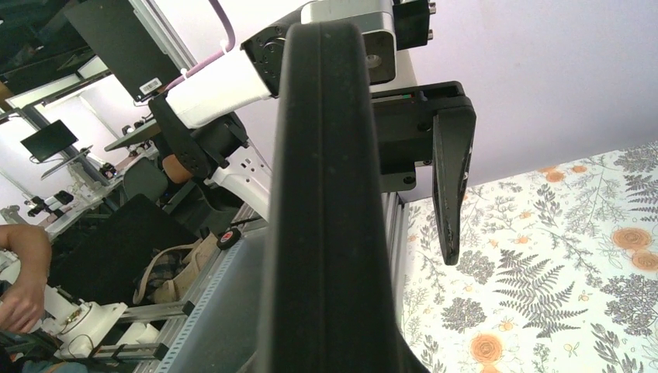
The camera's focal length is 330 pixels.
- In this picture, how far from the camera is the spot at pixel (33, 40)? Report lengths in millimetres. Leave out the unit.
= 3759
- how far away is the spot at pixel (244, 166) from the camera in this shot
Report lengths in millimetres. Leave out the unit.
= 477
- The spot at pixel (318, 158) is how far from the camera? Report lengths in millimetres. Leave out the unit.
= 60
